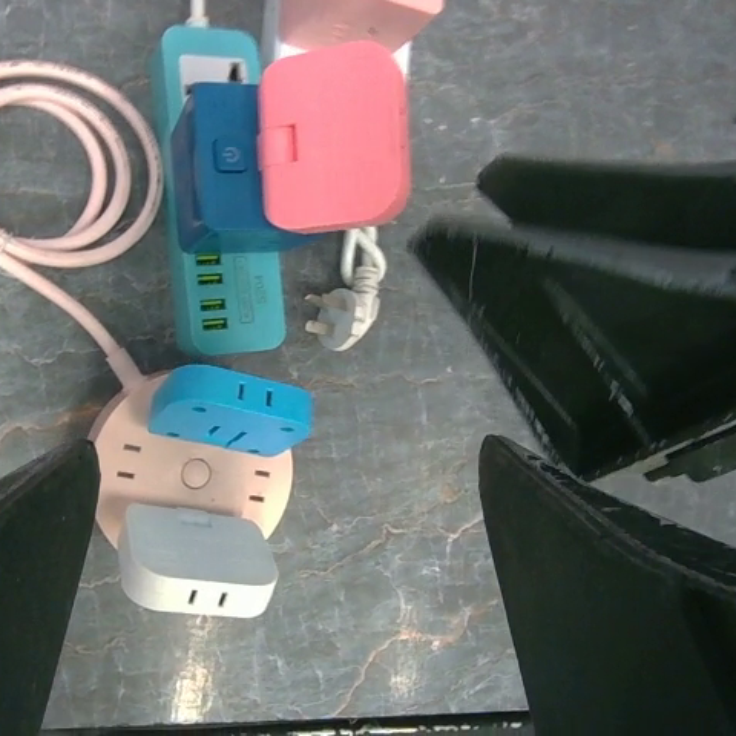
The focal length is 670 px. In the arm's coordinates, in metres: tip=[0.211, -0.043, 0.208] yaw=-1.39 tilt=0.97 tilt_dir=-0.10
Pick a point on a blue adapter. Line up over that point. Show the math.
Blue adapter: at (232, 410)
Going straight down, the gripper lands at: (156, 424)
Gap right in the image ≈ 0.026 m
Gap up in the image ≈ 0.007 m
Image right, in the arm's axes = (cos(yaw), sin(yaw)) = (cos(-1.39), sin(-1.39)) = (0.180, -0.984)
Image up, in the arm's axes = (-sin(yaw), cos(yaw)) = (0.984, 0.180)
Move = gap right * image right + gap up * image up = 0.026 * (0.180, -0.984) + 0.007 * (0.984, 0.180) = (0.012, -0.024) m
Goal = tip + move = (0.211, -0.043) + (0.012, -0.024) = (0.223, -0.067) m
Distance to move = sqrt(0.012^2 + (-0.024)^2) = 0.027 m
Lined up already (within 0.02 m)? 0.027 >= 0.02, so no
